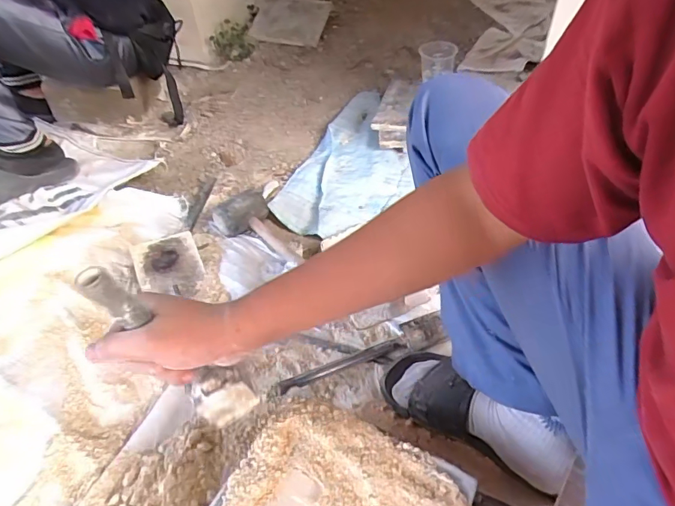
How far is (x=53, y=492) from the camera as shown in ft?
2.012

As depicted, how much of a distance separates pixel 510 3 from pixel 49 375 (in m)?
1.977

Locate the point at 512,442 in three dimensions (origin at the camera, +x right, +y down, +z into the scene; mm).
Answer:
(213, 230, 537)

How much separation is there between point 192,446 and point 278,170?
64.1cm

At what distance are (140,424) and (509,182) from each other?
1.996ft

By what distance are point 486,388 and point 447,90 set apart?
14.47 inches

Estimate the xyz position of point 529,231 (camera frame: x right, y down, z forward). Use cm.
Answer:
(14.9, -1.7, 33.9)

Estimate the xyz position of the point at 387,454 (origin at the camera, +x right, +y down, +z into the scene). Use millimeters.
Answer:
(57, 221, 495)

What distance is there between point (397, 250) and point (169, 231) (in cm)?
68.5

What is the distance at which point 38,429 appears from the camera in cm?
68.1

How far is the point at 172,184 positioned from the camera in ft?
3.446

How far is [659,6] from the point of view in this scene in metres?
0.173

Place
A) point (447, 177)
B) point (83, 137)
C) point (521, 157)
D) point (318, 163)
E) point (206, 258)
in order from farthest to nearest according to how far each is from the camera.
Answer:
1. point (83, 137)
2. point (318, 163)
3. point (206, 258)
4. point (447, 177)
5. point (521, 157)

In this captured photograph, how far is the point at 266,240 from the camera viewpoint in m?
0.893

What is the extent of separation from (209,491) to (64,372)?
328 mm

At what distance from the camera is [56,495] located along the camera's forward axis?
611 millimetres

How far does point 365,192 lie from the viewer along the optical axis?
100.5cm

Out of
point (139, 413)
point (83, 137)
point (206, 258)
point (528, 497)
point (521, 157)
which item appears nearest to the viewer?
point (521, 157)

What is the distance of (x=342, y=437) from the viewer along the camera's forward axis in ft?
1.665

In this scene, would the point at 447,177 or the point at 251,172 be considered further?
the point at 251,172

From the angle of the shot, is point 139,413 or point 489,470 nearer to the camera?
point 489,470

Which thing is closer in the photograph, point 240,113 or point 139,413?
point 139,413

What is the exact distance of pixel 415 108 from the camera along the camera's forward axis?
1.725 feet
